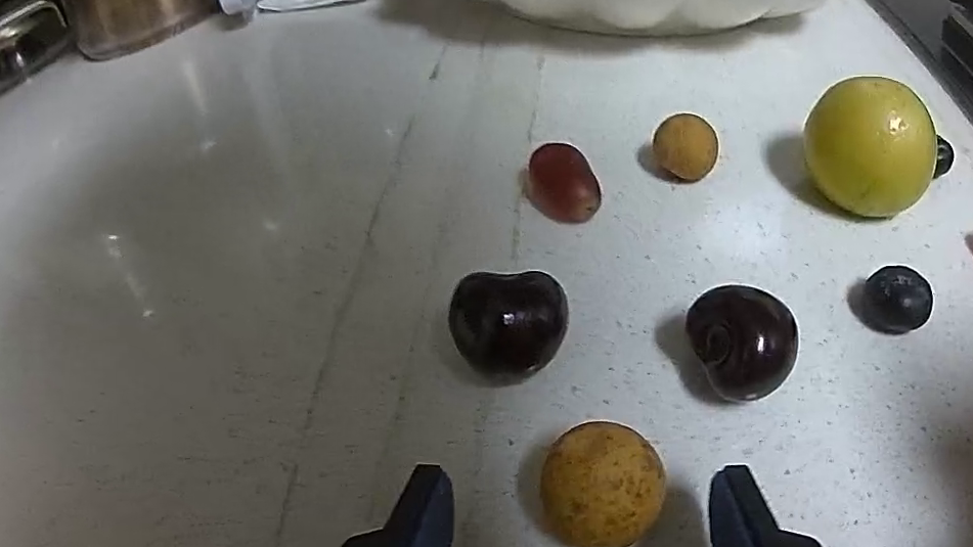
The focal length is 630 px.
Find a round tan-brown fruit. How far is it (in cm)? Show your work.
Position in the image: (601, 470)
Opposite edges: (540, 486), (665, 486)
Size in pixels = 665 - 540 = 125 px
Real size ≈ 2.5 cm
Distance from the camera = focal length × real size / size in pixels = 630 × 2.5 / 125 = 12.6 cm
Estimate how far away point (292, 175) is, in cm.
22.1
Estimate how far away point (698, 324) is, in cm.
15.0
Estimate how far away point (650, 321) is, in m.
0.172
